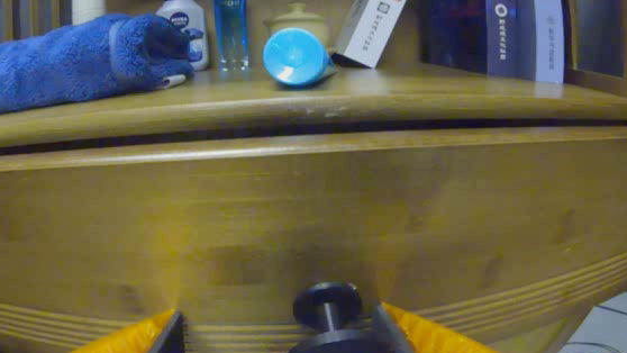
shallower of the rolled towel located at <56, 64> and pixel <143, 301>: pixel <143, 301>
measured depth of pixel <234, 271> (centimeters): 13.9
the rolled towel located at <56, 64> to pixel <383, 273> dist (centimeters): 24.1
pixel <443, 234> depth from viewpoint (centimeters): 14.6
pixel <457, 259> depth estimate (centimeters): 15.3
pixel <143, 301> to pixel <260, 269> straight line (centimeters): 5.6
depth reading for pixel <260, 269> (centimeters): 14.0
